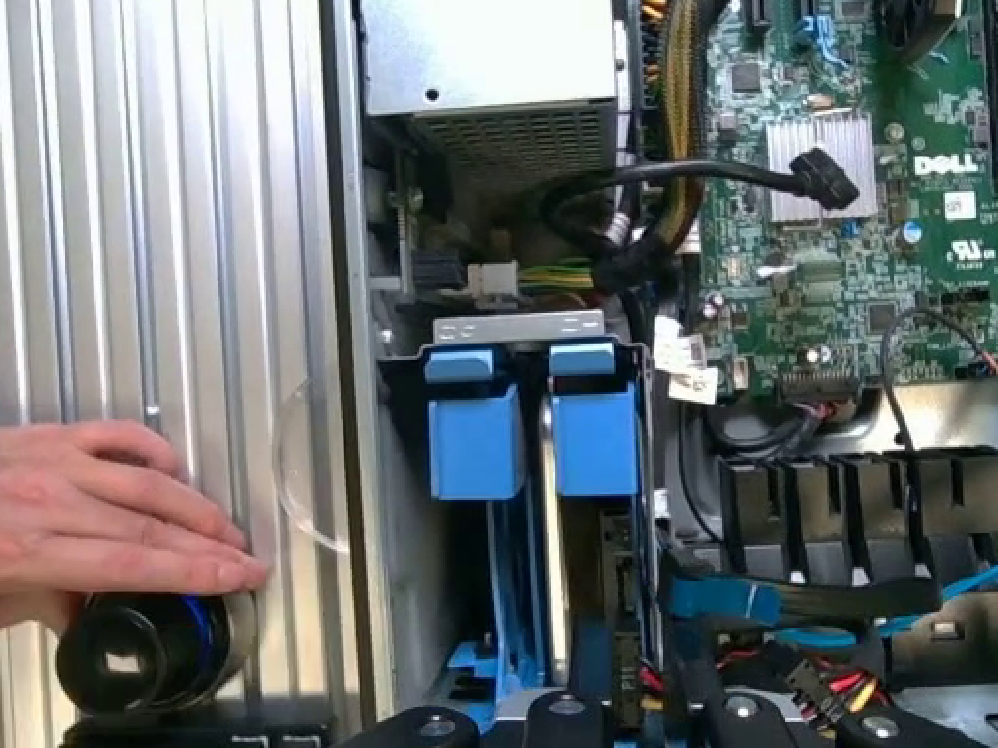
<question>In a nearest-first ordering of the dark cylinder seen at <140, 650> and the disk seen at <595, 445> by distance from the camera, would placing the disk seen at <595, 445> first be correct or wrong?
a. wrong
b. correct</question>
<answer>b</answer>
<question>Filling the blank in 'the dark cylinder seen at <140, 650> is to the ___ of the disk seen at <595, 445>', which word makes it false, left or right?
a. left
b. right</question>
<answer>b</answer>
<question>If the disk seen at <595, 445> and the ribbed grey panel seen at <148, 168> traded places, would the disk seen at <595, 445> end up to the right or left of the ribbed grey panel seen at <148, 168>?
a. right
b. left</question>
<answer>b</answer>
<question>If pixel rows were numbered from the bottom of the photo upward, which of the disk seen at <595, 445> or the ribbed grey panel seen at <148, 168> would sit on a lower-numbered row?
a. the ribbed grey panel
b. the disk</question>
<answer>b</answer>
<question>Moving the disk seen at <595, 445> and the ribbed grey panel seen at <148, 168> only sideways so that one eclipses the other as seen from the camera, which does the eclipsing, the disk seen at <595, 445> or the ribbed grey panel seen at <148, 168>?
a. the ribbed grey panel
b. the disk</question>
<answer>b</answer>
